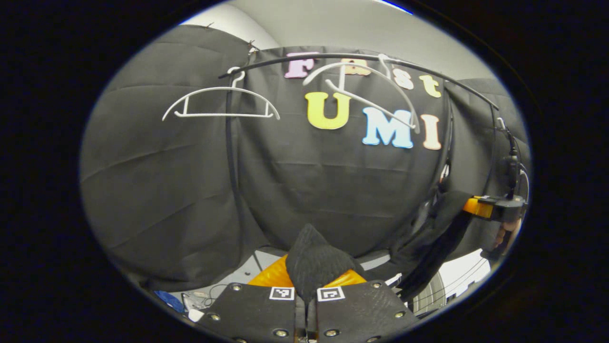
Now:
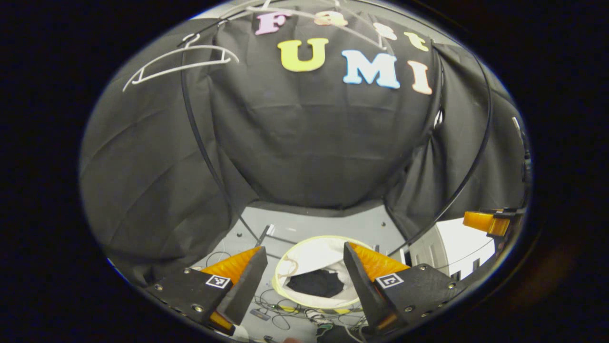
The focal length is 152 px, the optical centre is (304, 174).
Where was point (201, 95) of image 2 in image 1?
[229, 139]
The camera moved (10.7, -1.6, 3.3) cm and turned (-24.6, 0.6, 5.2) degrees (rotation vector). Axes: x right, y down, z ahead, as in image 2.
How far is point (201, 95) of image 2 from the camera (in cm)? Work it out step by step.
Match in image 1: (229, 139)
Lens distortion: too large to triangulate
Depth by eye ≈ 72.0 cm
